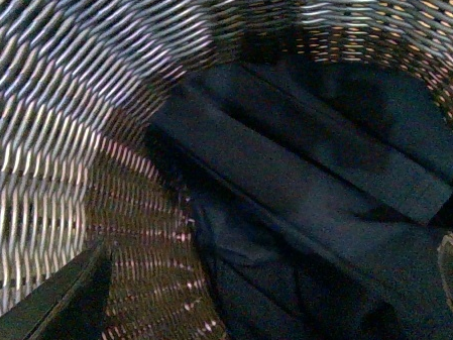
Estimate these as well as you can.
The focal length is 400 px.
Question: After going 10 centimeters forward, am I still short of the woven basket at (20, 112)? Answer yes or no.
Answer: yes

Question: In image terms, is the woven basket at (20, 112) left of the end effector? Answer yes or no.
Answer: yes

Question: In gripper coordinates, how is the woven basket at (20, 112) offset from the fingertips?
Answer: left 14.6 centimeters, down 3.5 centimeters, forward 16.4 centimeters

